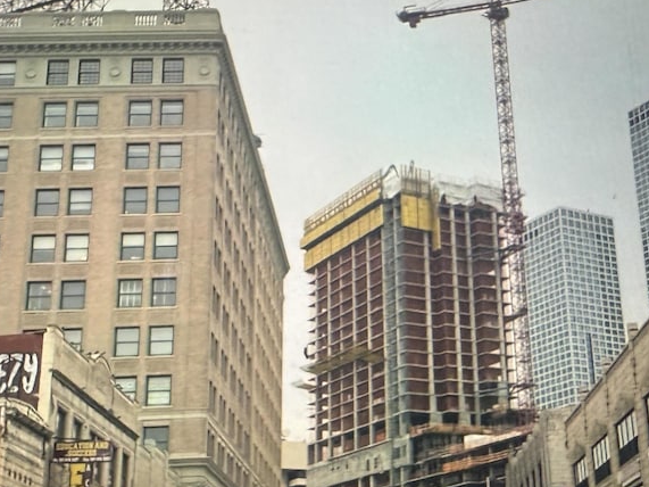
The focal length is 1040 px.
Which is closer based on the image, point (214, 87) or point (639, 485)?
point (639, 485)

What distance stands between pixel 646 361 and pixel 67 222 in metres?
43.1

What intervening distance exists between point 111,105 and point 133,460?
2937cm

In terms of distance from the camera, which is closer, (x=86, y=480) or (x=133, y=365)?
(x=86, y=480)

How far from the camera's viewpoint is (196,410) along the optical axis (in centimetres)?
6920

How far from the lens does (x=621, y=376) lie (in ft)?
160

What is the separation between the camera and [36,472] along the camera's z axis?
3978 cm

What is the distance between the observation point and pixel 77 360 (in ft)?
157

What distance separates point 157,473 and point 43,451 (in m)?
22.3

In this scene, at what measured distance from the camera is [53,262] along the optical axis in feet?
234

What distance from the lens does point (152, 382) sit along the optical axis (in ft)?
229

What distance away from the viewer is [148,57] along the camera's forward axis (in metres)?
77.4

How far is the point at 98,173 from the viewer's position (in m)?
73.6

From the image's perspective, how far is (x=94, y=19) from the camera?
7755 cm

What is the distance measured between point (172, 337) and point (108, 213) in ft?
32.6

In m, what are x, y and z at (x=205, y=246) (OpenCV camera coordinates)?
(-8.24, 0.19, 71.70)

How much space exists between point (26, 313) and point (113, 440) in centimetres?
2033

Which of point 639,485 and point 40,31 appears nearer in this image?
point 639,485

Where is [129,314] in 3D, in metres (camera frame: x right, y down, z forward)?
(-13.27, 4.82, 70.56)

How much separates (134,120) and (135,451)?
2743 cm

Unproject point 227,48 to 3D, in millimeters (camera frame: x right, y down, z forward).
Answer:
(-7390, -14904, 79463)
